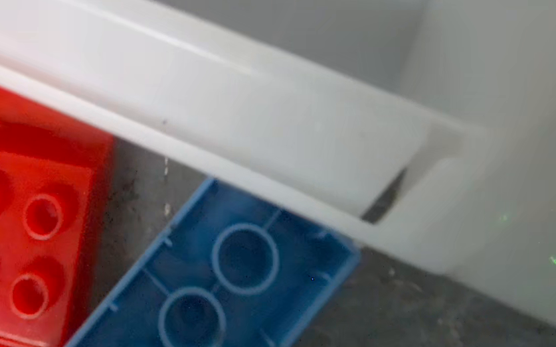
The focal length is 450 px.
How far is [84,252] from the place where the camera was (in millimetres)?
98

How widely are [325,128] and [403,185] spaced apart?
1.5 cm

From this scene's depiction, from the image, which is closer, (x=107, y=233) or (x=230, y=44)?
(x=230, y=44)

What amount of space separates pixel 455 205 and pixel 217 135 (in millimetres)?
38

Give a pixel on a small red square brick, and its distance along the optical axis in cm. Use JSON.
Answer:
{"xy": [6, 244], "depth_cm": 9.0}

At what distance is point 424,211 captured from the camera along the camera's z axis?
7.9 centimetres

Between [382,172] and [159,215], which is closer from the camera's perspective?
[382,172]

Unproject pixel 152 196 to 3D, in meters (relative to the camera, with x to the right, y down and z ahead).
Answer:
(-0.033, 0.006, 0.111)

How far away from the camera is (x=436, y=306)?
0.395 feet

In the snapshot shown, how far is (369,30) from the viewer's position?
116mm

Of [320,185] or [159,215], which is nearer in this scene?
[320,185]

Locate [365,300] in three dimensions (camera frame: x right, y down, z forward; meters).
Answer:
(0.019, 0.028, 0.118)

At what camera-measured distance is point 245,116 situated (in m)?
0.077

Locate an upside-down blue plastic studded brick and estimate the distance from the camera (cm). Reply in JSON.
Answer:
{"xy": [192, 340], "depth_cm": 8.5}

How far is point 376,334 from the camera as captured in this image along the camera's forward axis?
11.9 cm

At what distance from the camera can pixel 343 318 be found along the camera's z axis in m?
0.118

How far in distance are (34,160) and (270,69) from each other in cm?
5.8

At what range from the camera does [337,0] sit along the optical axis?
115mm
